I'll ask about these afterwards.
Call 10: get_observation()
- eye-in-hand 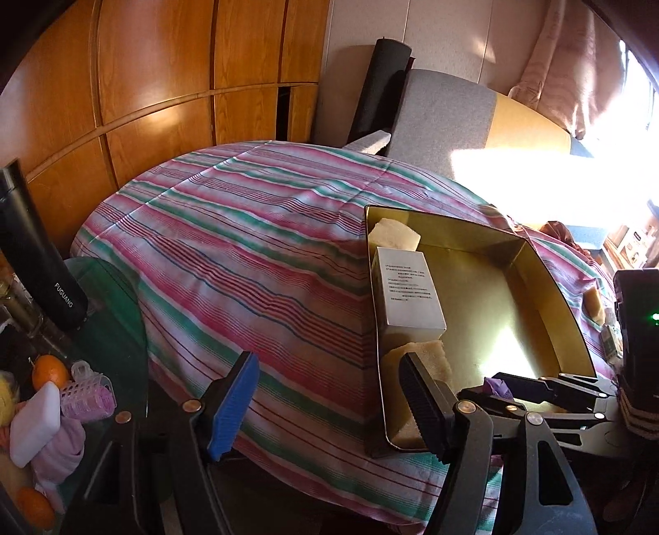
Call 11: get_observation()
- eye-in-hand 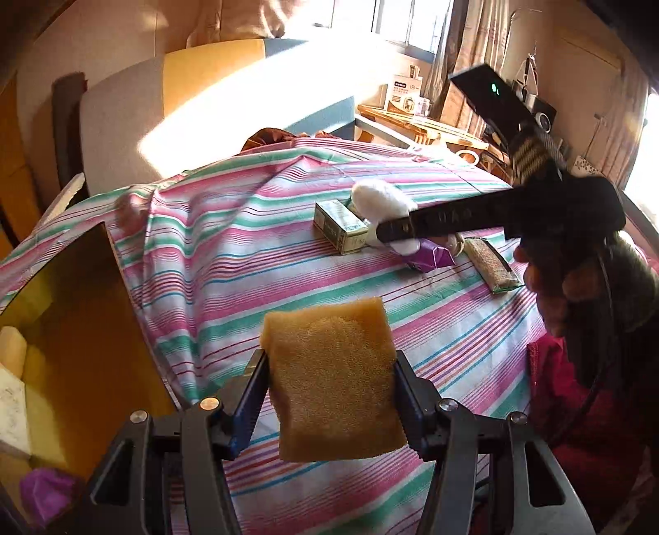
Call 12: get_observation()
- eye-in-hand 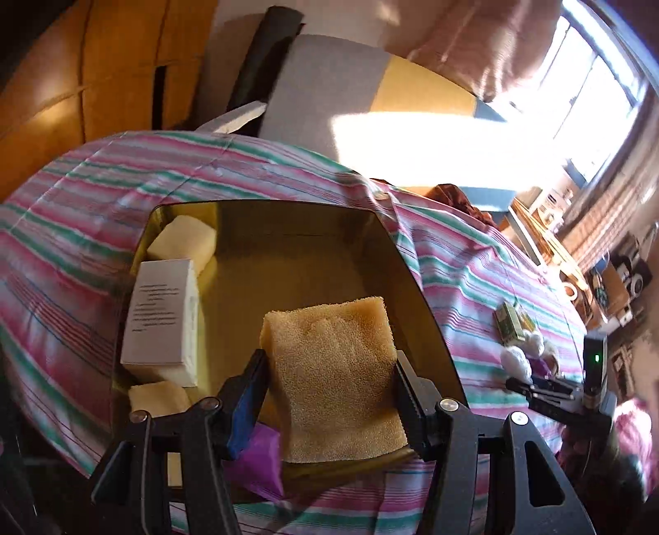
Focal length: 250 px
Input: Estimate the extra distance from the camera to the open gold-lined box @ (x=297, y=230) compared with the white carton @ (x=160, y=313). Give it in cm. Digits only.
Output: 16.3
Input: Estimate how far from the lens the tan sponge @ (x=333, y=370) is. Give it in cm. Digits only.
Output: 9.9
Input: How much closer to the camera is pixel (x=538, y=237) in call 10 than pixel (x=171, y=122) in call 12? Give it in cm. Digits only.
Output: 33.2
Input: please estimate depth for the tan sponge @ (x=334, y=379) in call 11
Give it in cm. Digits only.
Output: 9.8
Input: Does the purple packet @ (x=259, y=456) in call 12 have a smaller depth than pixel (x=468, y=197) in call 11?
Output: no
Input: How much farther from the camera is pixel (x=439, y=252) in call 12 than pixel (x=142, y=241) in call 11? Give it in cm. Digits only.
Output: 15.3
